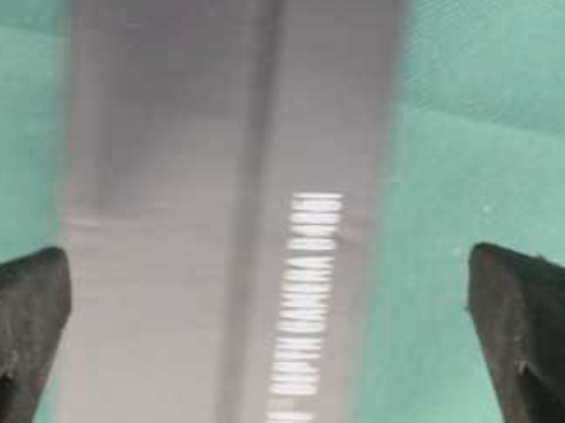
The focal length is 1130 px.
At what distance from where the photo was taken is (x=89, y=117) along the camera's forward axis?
176mm

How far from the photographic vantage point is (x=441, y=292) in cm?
28.7

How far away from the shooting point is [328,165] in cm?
17.7

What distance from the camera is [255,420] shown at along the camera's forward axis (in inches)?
7.68

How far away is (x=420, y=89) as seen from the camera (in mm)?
267

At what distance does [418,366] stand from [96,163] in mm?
142

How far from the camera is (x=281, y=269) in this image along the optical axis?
184 millimetres

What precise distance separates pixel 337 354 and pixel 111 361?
3.8 cm

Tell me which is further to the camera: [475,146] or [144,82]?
[475,146]

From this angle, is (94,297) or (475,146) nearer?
(94,297)

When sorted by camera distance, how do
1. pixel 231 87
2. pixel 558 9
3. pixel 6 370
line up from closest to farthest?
pixel 6 370, pixel 231 87, pixel 558 9

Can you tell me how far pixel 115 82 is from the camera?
17.4cm

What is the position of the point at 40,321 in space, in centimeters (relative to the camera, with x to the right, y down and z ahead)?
(-3.3, 1.5, 15.3)

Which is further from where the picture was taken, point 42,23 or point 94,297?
point 42,23

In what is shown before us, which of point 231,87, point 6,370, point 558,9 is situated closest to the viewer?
point 6,370

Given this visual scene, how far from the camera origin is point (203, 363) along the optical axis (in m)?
0.191

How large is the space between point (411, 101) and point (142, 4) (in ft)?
0.366

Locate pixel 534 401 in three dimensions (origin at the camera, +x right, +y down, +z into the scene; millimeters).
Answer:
(31, 23, 139)

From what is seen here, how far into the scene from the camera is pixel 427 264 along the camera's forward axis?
0.932 feet

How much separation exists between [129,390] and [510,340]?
74mm

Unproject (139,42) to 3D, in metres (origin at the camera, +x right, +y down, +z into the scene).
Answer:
(-0.022, -0.026, 0.171)
